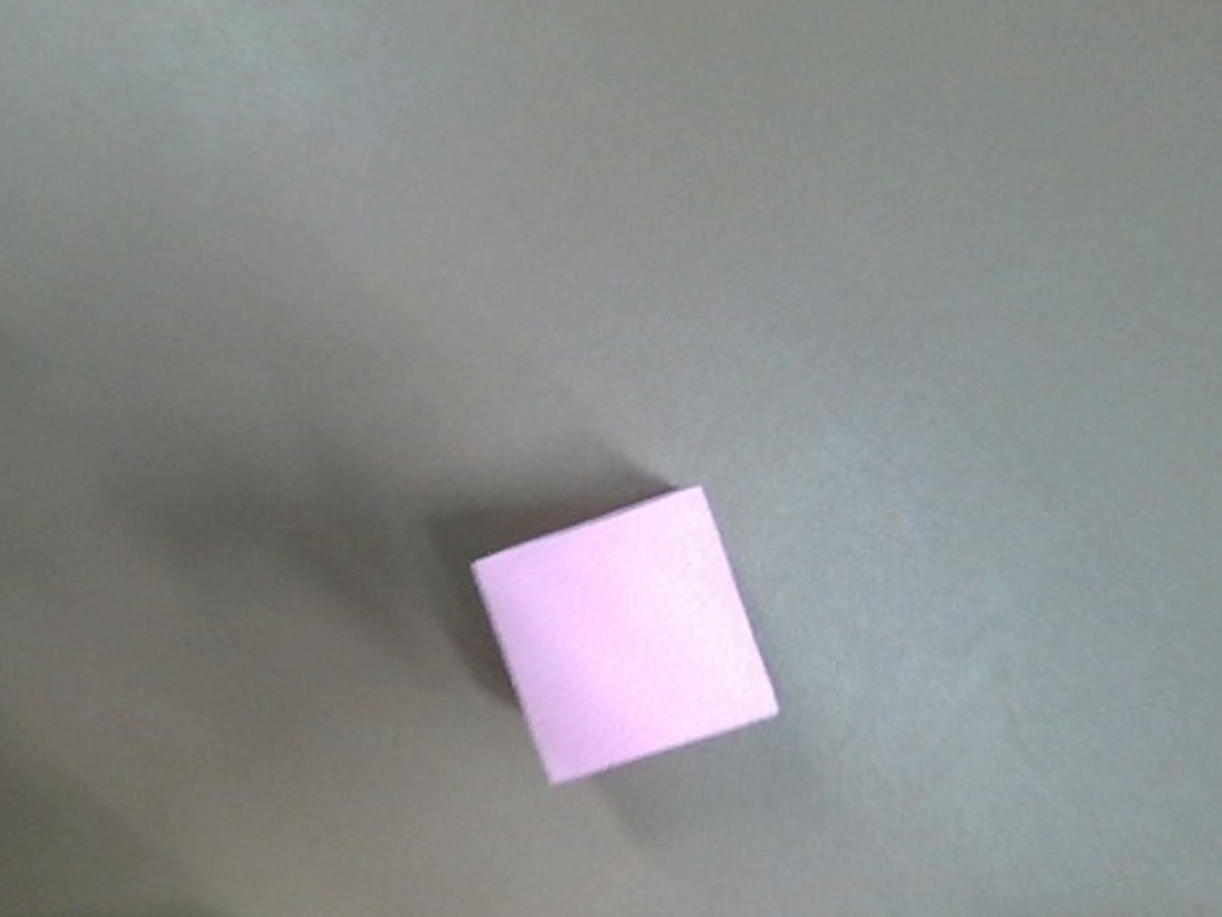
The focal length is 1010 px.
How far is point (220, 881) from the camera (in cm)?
33.0
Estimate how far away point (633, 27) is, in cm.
29.0
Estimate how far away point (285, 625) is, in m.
0.319
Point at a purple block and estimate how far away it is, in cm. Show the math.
Pixel: (625, 633)
Opposite edges: (586, 524), (664, 749)
Apparent size = sqrt((664 - 586)^2 + (749 - 524)^2) = 238 px
Actual size: about 5.7 cm
Depth = focal length * actual size / apparent size = 1010 * 5.7 / 238 = 24.2 cm
